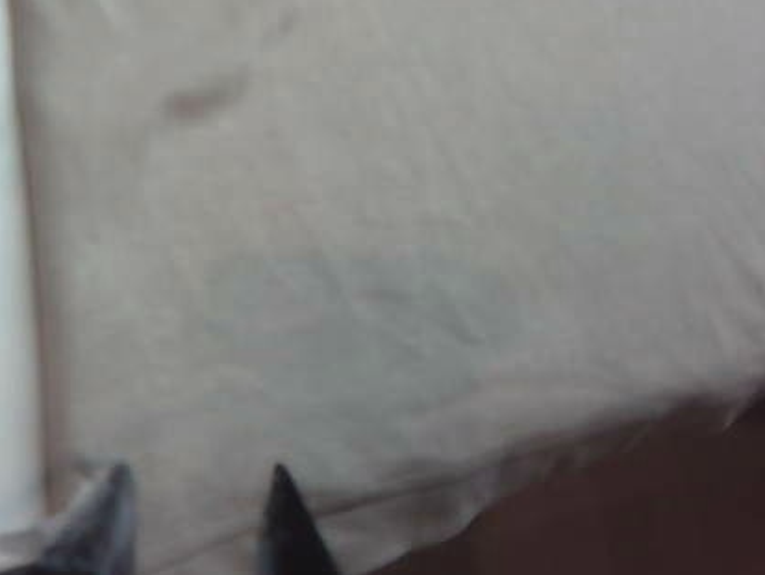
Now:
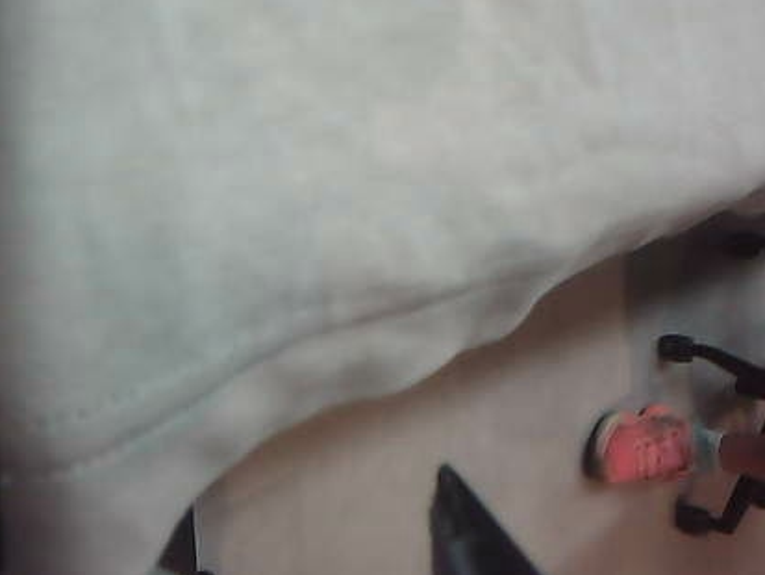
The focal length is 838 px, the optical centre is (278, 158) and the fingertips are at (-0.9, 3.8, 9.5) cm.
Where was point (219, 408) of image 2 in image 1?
[195, 570]
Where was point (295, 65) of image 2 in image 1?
[230, 357]
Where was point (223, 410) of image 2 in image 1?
[198, 572]
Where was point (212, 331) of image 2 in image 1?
[185, 520]
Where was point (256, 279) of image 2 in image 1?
[211, 487]
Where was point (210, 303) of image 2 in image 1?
[181, 501]
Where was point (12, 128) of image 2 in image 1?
[62, 408]
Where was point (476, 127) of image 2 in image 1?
[371, 382]
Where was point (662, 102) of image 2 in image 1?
[537, 349]
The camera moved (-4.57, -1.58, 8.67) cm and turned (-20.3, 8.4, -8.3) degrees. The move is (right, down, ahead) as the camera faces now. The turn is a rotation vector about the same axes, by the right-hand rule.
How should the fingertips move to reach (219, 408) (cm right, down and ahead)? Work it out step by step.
In image 1: (195, 570)
Lens distortion: small
With the camera's turn undone = (195, 570) rotated by (20.3, -8.4, 8.3) degrees = (47, 228)
Disparity in y = 228 − 408 = -180 px
Pixels from centre = 228 − 158 = 70 px
Depth = (focal length × move down − pixels from centre × move ahead) ÷ disparity = (838 × (-1.58) − 70 × 8.67) ÷ (-180) = (-1324.04 − 606.9) ÷ (-180) = -1930.94 ÷ (-180) = 10.7 cm
Right of the camera = (x − centre x) × depth ÷ focal length = (219 − 278) × 10.7 ÷ 838 = -0.8 cm
Down from the camera = (y − centre y) × depth ÷ focal length = (408 − 158) × 10.7 ÷ 838 = 3.2 cm
From the fingertips = (right, down, depth) − fingertips = (-0.8, 3.2, 10.7) − (-0.9, 3.8, 9.5) = (0.1, -0.6, 1.2) cm
Would closing now pinch that exact spot? maybe
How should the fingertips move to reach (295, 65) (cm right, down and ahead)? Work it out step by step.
In image 1: (230, 357)
Lens distortion: small
With the camera's turn undone = (230, 357) rotated by (20.3, -8.4, 8.3) degrees = (99, 39)
Disparity in x = 99 − 295 = -196 px
Pixels from centre = 99 − 278 = -179 px
Depth = (focal length × move right − pixels from centre × move ahead) ÷ disparity = (838 × (-4.57) − (-179) × 8.67) ÷ (-196) = (-3829.66 − (-1551.93)) ÷ (-196) = -2277.73 ÷ (-196) = 11.6 cm
Right of the camera = (x − centre x) × depth ÷ focal length = (295 − 278) × 11.6 ÷ 838 = 0.2 cm
Down from the camera = (y − centre y) × depth ÷ focal length = (65 − 158) × 11.6 ÷ 838 = -1.3 cm
From the fingertips = (right, down, depth) − fingertips = (0.2, -1.3, 11.6) − (-0.9, 3.8, 9.5) = (1.1, -5.1, 2.1) cm
Would closing now pinch that exact spot? no
